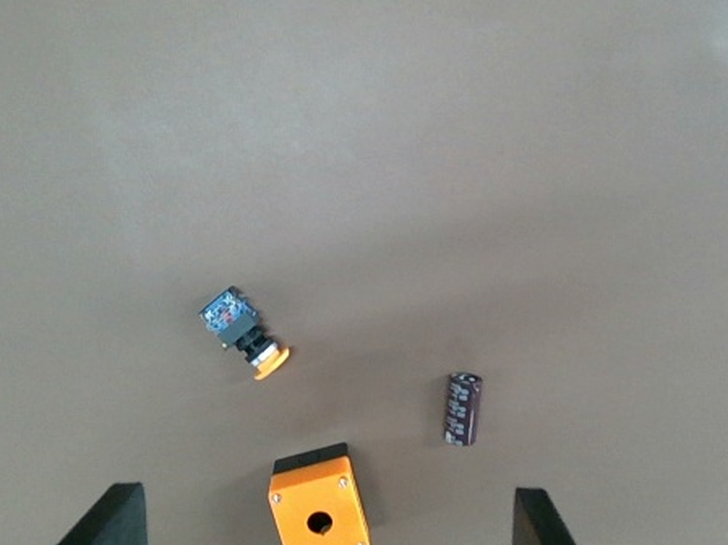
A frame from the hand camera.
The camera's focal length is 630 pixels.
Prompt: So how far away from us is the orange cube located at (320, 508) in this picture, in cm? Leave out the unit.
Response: 54.2

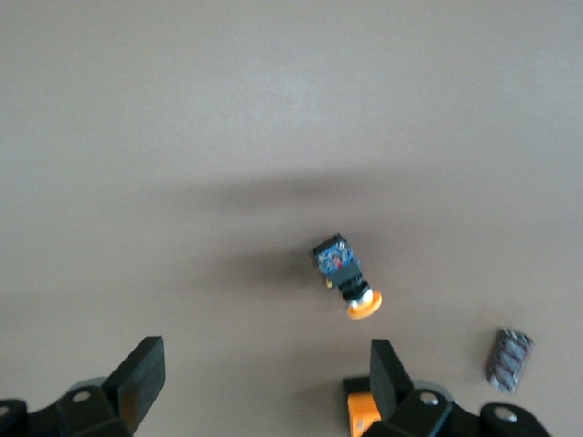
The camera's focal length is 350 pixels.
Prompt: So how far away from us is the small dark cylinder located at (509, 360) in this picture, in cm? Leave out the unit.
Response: 37.6

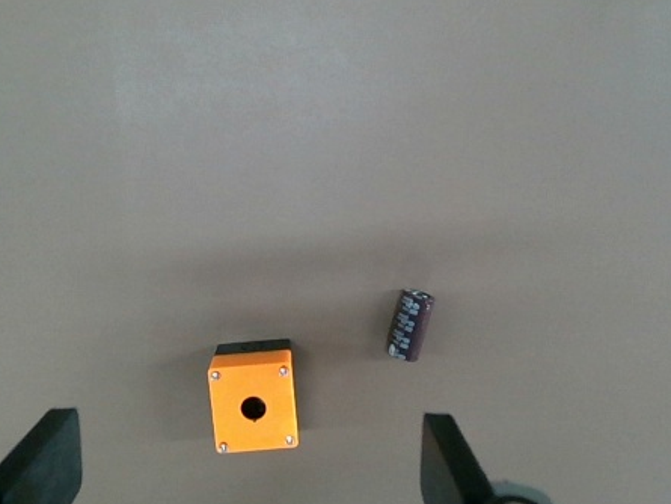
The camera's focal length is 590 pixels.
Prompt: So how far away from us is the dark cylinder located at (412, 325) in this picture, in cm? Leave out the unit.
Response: 54.7

